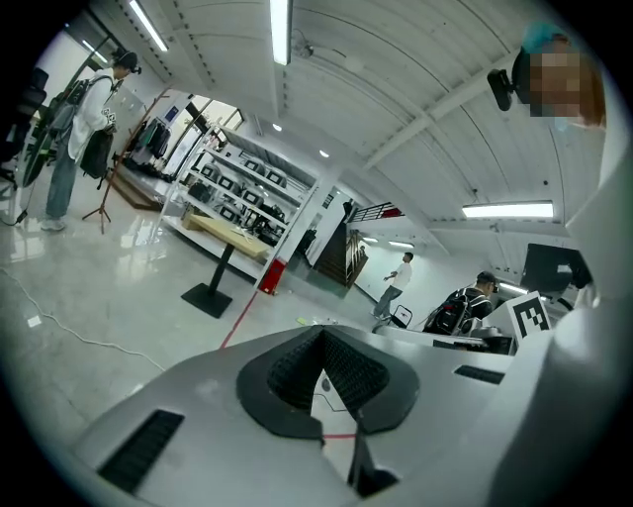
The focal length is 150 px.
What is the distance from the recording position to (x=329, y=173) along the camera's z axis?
2.450 metres

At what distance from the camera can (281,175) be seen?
202.4 centimetres

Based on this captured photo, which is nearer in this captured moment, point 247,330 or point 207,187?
point 247,330

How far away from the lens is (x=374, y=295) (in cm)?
529.7

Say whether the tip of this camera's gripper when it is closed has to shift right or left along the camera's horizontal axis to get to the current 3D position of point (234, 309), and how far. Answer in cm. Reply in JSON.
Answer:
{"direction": "left", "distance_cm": 88.4}

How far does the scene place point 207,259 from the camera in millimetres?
1913

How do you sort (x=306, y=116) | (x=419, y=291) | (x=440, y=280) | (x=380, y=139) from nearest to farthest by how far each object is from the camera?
(x=380, y=139)
(x=306, y=116)
(x=440, y=280)
(x=419, y=291)

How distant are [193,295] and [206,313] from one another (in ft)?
0.745

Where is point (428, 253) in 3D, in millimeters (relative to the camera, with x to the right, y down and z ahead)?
(3336, 31, 3996)

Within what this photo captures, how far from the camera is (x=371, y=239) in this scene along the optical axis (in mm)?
6338

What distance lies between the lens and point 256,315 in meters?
1.512

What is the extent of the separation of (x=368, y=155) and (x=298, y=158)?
487.7 cm

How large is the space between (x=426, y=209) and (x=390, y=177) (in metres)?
1.067

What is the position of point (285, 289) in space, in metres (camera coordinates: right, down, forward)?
(-0.636, 0.684, 2.710)

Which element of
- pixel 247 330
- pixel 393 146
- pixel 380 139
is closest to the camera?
pixel 247 330

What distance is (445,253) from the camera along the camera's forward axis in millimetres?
3463

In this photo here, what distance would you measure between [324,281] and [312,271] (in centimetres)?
51.3

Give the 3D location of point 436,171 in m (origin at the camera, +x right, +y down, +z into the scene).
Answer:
(1.754, -1.218, 1.745)

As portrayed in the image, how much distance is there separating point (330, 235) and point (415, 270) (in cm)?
290.8

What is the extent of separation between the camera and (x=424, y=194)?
2393mm

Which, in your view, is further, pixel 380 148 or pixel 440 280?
pixel 440 280

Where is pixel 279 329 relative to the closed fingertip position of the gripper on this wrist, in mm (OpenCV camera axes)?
(-448, 785, 1404)

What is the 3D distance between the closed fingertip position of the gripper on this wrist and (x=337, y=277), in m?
5.046

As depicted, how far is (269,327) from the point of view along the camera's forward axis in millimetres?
1456

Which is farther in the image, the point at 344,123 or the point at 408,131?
the point at 344,123

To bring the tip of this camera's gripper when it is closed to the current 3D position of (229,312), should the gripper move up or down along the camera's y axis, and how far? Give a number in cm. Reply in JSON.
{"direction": "down", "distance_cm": 53.3}

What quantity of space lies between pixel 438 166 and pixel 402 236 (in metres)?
3.545
